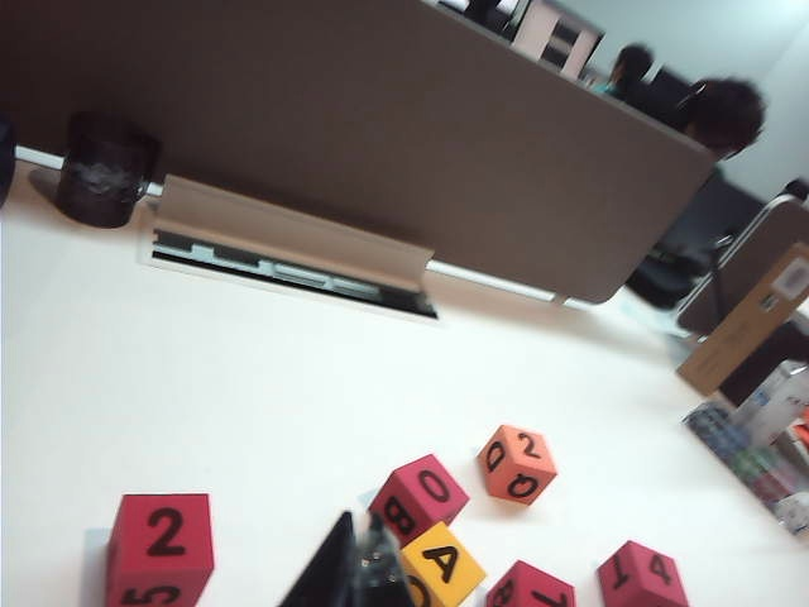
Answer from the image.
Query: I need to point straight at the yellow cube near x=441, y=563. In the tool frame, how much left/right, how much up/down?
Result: right 26 mm, down 280 mm
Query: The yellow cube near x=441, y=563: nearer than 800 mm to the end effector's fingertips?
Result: yes
